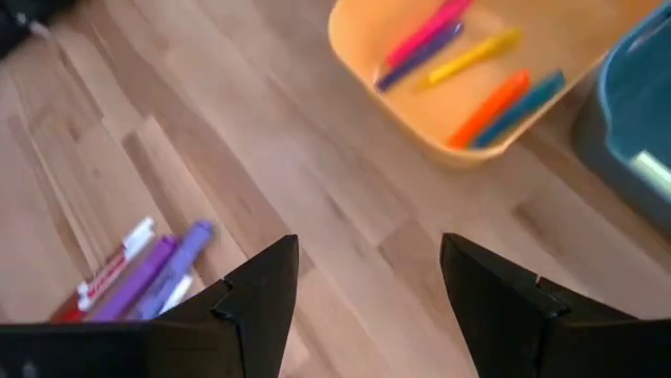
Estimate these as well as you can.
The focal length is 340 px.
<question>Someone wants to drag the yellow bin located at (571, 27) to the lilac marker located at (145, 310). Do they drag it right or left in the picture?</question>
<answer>left</answer>
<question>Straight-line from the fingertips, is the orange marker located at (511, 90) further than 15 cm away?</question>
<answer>yes</answer>
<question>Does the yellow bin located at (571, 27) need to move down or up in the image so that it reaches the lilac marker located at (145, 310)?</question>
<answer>down</answer>
